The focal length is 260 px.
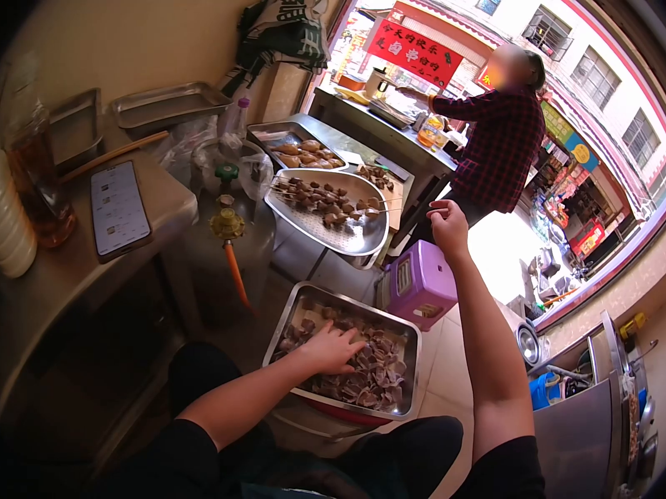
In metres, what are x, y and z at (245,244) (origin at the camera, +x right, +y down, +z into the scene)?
(-0.225, -0.013, 0.630)

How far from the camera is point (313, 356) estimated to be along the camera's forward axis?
431mm

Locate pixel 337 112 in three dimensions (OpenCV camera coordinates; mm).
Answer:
(23, -780, 1313)

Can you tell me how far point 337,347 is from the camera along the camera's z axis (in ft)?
1.555

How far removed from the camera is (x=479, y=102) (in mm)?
772

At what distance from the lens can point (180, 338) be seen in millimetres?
638

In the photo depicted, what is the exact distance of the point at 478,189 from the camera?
0.939 meters

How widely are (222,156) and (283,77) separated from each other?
2.752ft

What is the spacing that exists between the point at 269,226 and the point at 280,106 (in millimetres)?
988

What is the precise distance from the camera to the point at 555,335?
1.413 m

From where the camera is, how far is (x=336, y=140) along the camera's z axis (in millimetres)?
1143

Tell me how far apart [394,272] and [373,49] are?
1982 mm

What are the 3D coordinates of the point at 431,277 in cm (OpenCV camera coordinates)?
(43.0, 12.4, 106.2)

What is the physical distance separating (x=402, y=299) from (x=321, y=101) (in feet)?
3.759

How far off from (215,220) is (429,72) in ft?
6.670

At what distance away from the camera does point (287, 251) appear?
54.12 inches

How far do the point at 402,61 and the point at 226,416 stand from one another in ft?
7.631

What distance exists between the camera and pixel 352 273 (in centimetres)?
133.7
